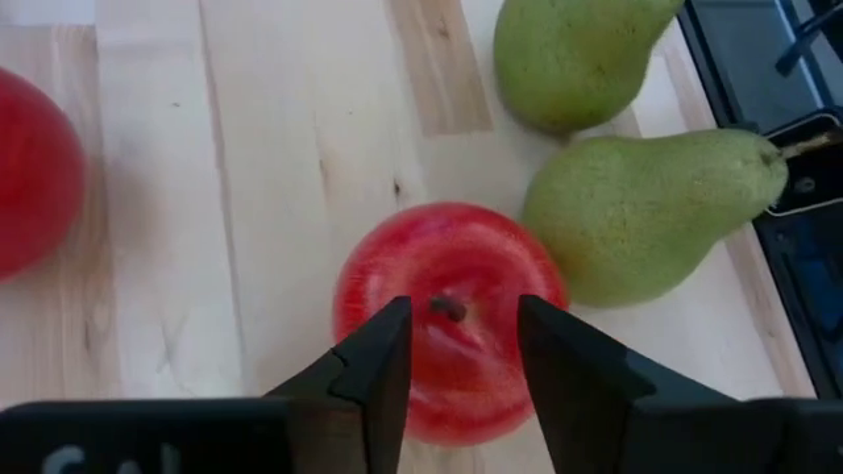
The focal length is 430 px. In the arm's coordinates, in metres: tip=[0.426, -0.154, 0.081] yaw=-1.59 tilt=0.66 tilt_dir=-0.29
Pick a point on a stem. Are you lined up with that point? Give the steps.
Stem: pixel (445, 304)
Going straight down, the gripper lands at: (454, 319)
Gap right in the image ~ -0.002 m
Gap up in the image ~ 0.004 m
Image right, in the arm's axes = (cos(yaw), sin(yaw)) = (cos(-1.59), sin(-1.59)) = (-0.019, -1.000)
Image up, in the arm's axes = (-sin(yaw), cos(yaw)) = (1.000, -0.019)
Move = gap right * image right + gap up * image up = -0.002 * (-0.019, -1.000) + 0.004 * (1.000, -0.019) = (0.004, 0.002) m
Target = tip + move = (0.426, -0.154) + (0.004, 0.002) = (0.430, -0.152) m
Length of the move = sqrt(0.004**2 + 0.002**2) = 0.004 m
Lined up (within 0.02 m)? 0.004 < 0.02, so yes
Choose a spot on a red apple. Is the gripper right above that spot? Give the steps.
Red apple: pixel (449, 254)
Going straight down, the gripper lands at: (454, 319)
Gap right in the image ~ -0.001 m
Gap up in the image ~ 0.018 m
Image right, in the arm's axes = (cos(yaw), sin(yaw)) = (cos(-1.59), sin(-1.59)) = (-0.019, -1.000)
Image up, in the arm's axes = (-sin(yaw), cos(yaw)) = (1.000, -0.019)
Move = gap right * image right + gap up * image up = -0.001 * (-0.019, -1.000) + 0.018 * (1.000, -0.019) = (0.018, 0.001) m
Target = tip + move = (0.426, -0.154) + (0.018, 0.001) = (0.444, -0.153) m
Length of the move = sqrt(0.018**2 + 0.001**2) = 0.018 m
Lined up (within 0.02 m)? 0.018 < 0.02, so yes
